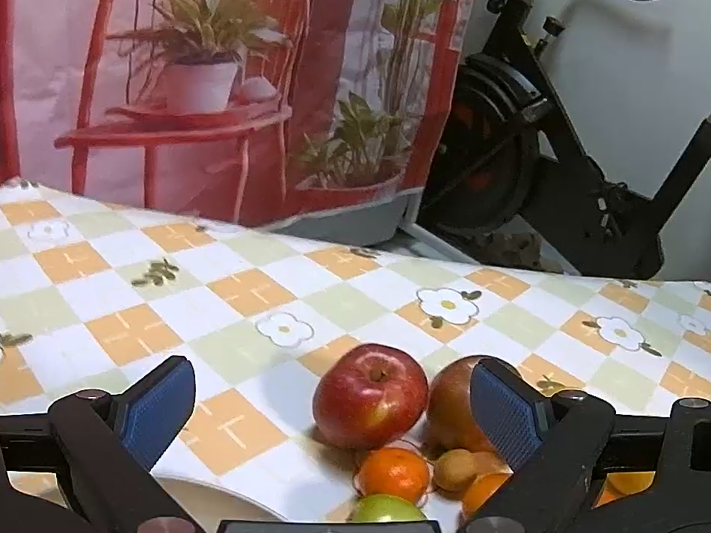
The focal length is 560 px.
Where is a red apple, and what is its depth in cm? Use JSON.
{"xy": [372, 395], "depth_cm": 30.0}
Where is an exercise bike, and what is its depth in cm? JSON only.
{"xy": [489, 176], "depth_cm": 143.7}
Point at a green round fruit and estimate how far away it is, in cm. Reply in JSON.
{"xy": [372, 507], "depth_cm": 24.7}
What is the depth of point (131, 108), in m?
0.818
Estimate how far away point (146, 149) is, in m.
0.871
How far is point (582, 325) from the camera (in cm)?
49.4
